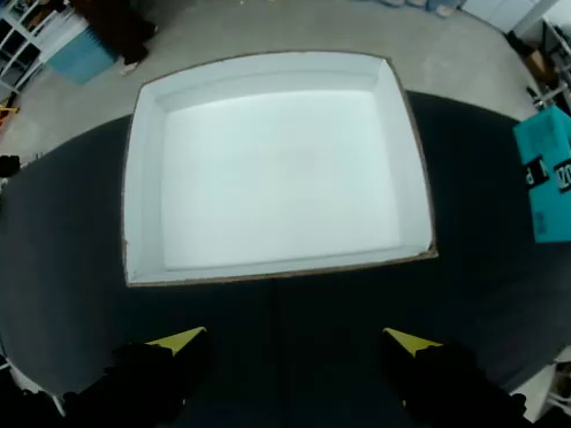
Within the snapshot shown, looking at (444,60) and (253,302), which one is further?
(444,60)

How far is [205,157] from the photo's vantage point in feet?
1.213

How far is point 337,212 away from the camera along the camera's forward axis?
0.352m

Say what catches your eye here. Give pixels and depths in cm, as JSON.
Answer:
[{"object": "white box", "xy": [274, 166], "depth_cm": 36.4}]

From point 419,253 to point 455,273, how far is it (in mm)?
171

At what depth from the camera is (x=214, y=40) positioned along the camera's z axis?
1.549 feet

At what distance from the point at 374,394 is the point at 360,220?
298 mm

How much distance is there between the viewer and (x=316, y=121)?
37.3 centimetres

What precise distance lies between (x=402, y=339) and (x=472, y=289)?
0.391 metres

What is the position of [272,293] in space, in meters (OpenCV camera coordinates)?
(-0.020, 0.115, 0.337)

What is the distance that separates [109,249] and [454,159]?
2.117ft

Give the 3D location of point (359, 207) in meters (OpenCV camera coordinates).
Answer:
(0.110, -0.011, 0.352)

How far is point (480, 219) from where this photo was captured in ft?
1.127

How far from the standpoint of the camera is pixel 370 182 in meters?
0.357

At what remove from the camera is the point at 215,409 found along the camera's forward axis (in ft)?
1.015

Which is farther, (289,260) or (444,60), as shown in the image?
(444,60)

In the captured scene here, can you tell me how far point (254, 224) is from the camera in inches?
13.87

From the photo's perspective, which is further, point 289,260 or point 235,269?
point 289,260
